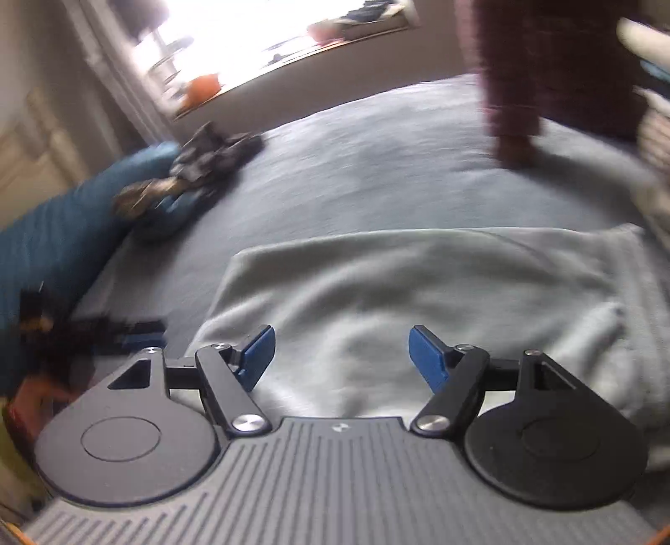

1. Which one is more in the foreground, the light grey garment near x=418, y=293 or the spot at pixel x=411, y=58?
In the comparison between the light grey garment near x=418, y=293 and the spot at pixel x=411, y=58, the closer to the camera is the light grey garment near x=418, y=293.
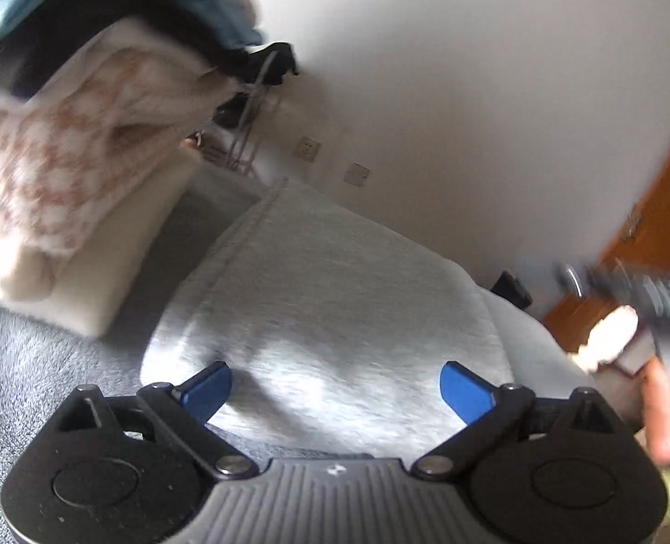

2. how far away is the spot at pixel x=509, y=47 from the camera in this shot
Looking through the camera, the spot at pixel x=509, y=47 is about 1.069 meters away.
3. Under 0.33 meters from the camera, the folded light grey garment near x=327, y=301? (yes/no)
yes
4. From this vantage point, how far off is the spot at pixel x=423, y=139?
The distance from the camera to the spot at pixel x=423, y=139 is 1.288 meters.
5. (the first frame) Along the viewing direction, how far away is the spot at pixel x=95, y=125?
The camera is separated from the spot at pixel x=95, y=125 by 1.136 meters.
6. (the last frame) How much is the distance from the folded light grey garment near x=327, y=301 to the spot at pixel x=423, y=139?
Straight-line distance, the folded light grey garment near x=327, y=301 to the spot at pixel x=423, y=139: 1.272 meters.
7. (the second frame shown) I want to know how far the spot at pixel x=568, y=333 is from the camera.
The z-distance from the camera to the spot at pixel x=568, y=333 is 1.579 meters.
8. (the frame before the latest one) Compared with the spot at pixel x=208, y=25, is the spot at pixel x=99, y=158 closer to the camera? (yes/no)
yes
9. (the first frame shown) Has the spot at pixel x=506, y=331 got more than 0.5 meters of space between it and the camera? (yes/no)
no
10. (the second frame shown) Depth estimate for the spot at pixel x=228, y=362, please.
The camera is separated from the spot at pixel x=228, y=362 by 0.147 meters.
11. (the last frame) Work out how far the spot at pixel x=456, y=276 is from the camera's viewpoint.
By my estimate, the spot at pixel x=456, y=276 is 0.299 meters from the camera.
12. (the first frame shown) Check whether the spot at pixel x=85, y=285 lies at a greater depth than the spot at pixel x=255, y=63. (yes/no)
no
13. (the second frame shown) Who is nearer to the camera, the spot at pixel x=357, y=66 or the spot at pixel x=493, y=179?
Weighing the spot at pixel x=357, y=66 against the spot at pixel x=493, y=179 for camera distance, the nearer is the spot at pixel x=357, y=66.
